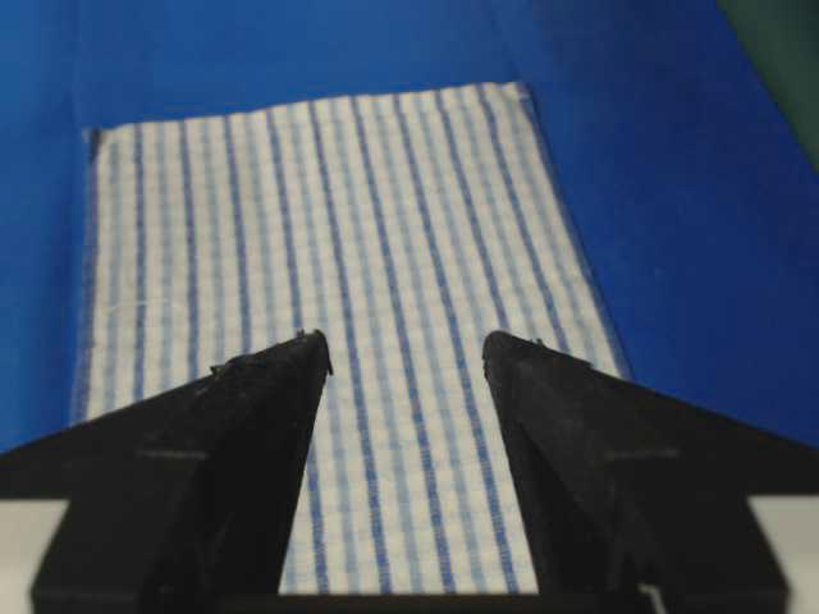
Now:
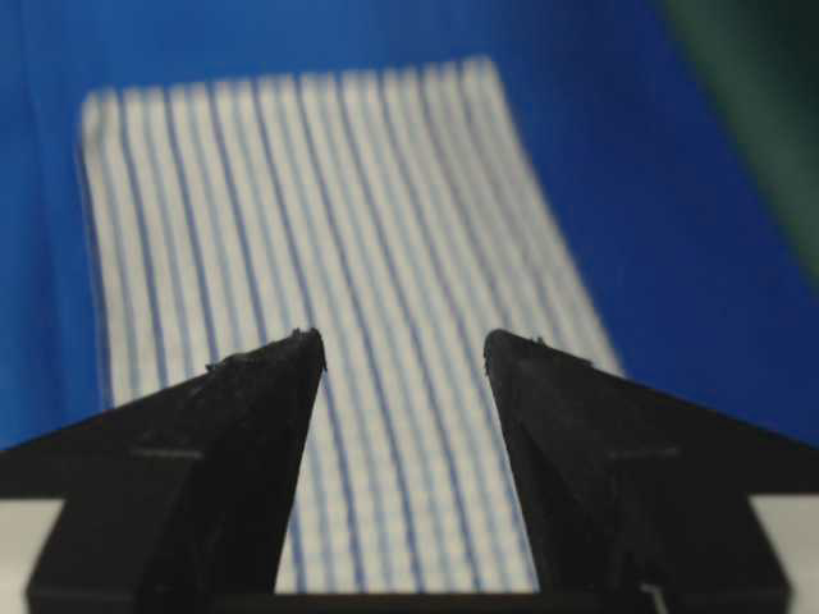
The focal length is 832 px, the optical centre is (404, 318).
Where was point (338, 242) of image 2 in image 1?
[341, 248]
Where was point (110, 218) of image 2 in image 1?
[115, 230]
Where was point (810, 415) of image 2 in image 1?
out of view
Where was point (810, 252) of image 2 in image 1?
out of view
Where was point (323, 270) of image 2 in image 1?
[323, 276]
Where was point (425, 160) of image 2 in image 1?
[436, 165]
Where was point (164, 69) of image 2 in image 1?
[180, 88]
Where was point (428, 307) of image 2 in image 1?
[430, 311]
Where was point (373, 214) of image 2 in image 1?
[378, 219]
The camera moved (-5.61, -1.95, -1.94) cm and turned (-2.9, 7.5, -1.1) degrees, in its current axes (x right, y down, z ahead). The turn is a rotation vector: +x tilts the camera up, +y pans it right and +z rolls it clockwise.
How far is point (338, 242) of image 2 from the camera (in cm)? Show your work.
In image 1: (341, 248)
Lens distortion: small
With the camera's turn undone = (341, 248) rotated by (2.9, -7.5, 1.1) degrees = (231, 201)
Shift in x = 231 - 338 = -107 px
Pixels from centre = 231 - 404 = -173 px
Depth = (focal length * move right - pixels from centre * move ahead) / shift = (832 * (-5.61) - (-173) * (-1.94)) / (-107) = (-4667.52 - 335.62) / (-107) = -5003.14 / (-107) = 46.8 cm
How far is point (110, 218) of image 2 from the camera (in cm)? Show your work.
In image 1: (115, 230)
Lens distortion: small
With the camera's turn undone = (115, 230) rotated by (2.9, -7.5, 1.1) degrees = (-14, 174)
Shift in x = -14 - 110 = -124 px
Pixels from centre = -14 - 404 = -418 px
Depth = (focal length * move right - pixels from centre * move ahead) / shift = (832 * (-5.61) - (-418) * (-1.94)) / (-124) = (-4667.52 - 810.92) / (-124) = -5478.44 / (-124) = 44.2 cm
